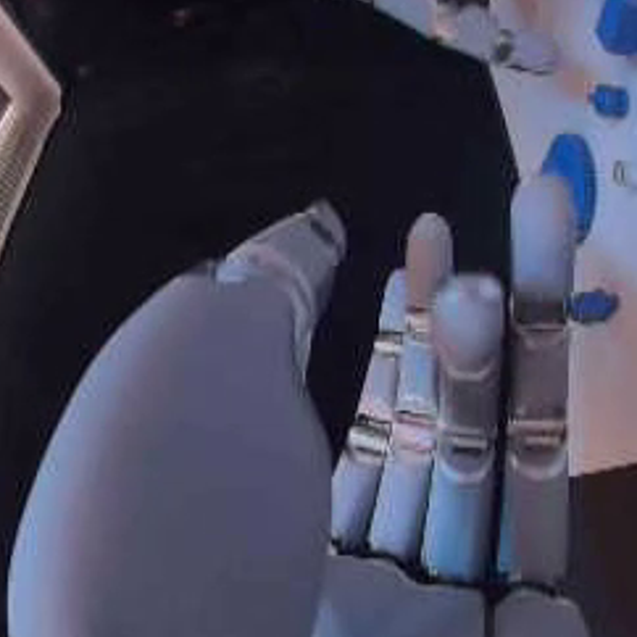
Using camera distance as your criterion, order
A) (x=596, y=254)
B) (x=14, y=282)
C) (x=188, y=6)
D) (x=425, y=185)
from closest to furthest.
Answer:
(x=596, y=254) < (x=425, y=185) < (x=14, y=282) < (x=188, y=6)

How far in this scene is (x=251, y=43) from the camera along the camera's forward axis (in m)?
1.087

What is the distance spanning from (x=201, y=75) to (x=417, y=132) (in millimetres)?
782

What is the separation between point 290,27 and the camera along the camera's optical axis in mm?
1070

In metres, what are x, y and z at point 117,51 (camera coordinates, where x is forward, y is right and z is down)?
(1.356, -0.951, -1.055)

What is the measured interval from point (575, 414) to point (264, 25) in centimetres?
133.3

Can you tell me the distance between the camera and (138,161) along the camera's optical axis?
0.998 m

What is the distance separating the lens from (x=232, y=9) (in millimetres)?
1212

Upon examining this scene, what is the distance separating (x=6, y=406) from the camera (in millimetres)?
789

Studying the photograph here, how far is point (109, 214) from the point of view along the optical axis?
94.6 cm

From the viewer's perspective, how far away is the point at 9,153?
111.5 cm

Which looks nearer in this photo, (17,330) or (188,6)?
(17,330)

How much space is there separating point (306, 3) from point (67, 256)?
42.83 inches

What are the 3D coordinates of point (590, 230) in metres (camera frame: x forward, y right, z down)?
(0.188, 0.176, -0.047)

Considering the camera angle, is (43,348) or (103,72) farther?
(103,72)

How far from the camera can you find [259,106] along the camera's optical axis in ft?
3.131

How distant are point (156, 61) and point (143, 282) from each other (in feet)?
2.916

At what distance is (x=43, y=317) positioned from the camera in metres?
0.869

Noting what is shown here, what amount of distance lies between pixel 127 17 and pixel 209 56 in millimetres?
580

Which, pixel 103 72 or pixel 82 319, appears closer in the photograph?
pixel 82 319

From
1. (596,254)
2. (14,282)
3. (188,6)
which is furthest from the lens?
(188,6)

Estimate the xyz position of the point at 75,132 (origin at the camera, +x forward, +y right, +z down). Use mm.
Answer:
(1194, -1012, -646)

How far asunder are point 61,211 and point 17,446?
663mm
